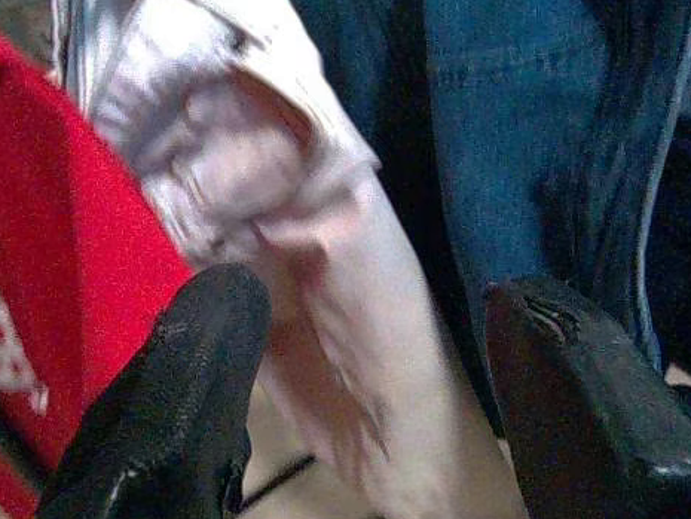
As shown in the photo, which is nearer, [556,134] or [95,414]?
[95,414]

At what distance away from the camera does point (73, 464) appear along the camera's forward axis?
6.3 centimetres

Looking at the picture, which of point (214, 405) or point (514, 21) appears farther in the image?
point (514, 21)

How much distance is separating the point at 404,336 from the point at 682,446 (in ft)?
0.659

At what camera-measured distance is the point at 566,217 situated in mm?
217

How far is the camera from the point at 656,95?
0.189m

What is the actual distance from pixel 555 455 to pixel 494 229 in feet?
0.506

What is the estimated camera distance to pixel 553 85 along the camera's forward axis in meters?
0.208

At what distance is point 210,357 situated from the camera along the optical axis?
0.236 feet

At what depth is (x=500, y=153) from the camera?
0.217 meters

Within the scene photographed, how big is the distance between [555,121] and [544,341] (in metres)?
0.152

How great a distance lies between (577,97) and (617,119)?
16mm

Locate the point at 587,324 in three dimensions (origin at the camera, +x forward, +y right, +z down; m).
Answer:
(0.079, 0.031, 0.008)

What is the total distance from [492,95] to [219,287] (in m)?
0.154

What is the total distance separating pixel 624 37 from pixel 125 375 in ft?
0.632

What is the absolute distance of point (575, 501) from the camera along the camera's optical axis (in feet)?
0.230

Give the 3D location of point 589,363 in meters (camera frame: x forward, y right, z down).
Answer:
(0.072, 0.028, 0.012)

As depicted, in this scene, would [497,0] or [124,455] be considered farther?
[497,0]

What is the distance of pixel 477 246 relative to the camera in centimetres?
22.7

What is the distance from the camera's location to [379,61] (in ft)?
0.821

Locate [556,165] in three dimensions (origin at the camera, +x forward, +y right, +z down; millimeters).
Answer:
(215, 74, -33)
